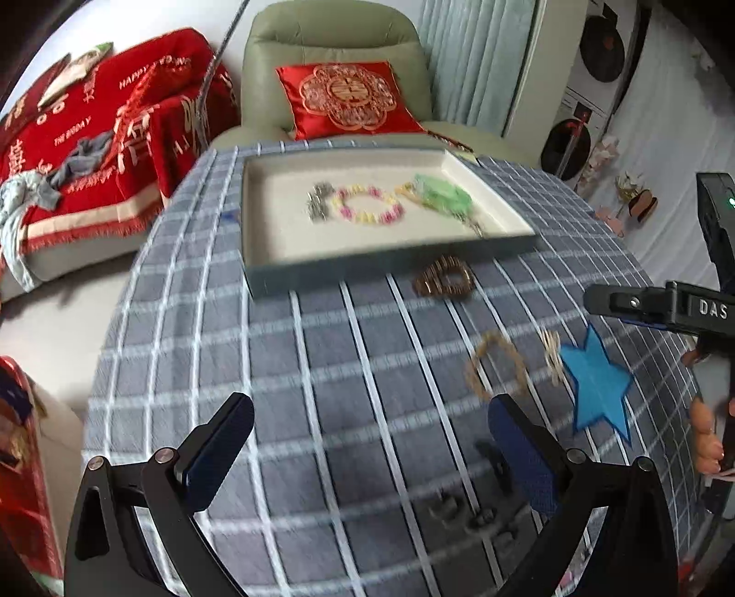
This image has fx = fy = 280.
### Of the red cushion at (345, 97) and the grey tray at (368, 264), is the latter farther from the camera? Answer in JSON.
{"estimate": false}

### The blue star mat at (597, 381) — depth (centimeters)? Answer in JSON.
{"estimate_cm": 19.3}

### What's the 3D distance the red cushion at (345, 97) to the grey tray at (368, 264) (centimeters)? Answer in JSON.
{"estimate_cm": 78.9}

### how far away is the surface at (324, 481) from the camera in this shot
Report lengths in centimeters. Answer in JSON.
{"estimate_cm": 13.5}

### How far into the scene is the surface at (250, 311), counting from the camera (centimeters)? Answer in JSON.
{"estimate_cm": 19.7}

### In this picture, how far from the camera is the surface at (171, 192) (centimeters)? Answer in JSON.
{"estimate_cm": 60.1}

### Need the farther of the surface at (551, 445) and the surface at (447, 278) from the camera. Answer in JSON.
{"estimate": "surface at (447, 278)"}

